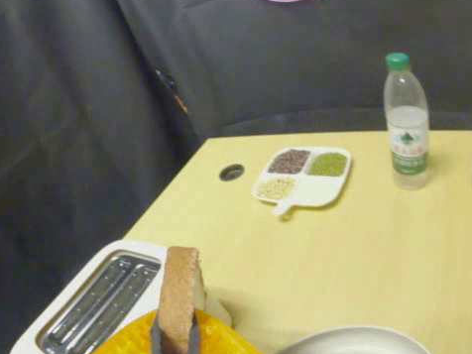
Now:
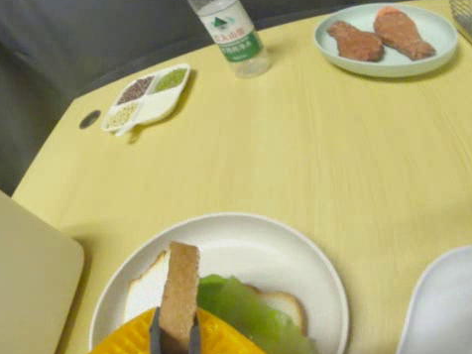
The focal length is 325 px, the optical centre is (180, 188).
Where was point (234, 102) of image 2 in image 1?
[392, 213]
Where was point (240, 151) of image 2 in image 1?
[391, 268]
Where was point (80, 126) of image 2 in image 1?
[220, 176]
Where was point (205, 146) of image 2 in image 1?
[361, 252]
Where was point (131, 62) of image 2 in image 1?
[275, 117]
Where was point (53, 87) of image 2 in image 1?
[186, 117]
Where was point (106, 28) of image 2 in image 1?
[264, 76]
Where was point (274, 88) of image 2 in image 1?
[428, 207]
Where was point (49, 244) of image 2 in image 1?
hidden
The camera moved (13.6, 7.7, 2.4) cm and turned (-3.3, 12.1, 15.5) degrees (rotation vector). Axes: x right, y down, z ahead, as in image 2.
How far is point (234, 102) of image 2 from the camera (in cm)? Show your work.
Match in image 1: (392, 213)
Lens distortion: too large to triangulate
Depth: about 42.4 cm
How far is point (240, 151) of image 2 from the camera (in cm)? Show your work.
Match in image 1: (391, 268)
Lens distortion: too large to triangulate
Depth: about 35.8 cm
